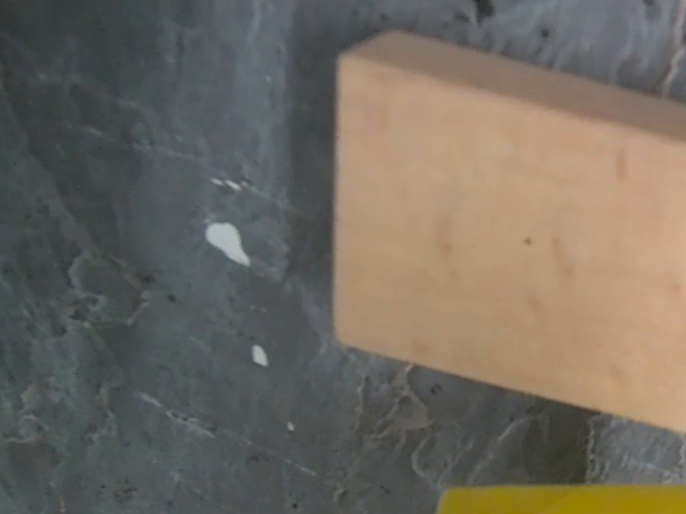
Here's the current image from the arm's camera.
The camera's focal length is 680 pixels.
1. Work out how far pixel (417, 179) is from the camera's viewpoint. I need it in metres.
Approximately 0.067 m.
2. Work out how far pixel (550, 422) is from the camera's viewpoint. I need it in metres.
Approximately 0.089 m.
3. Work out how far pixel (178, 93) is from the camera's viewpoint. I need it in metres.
Approximately 0.092 m.
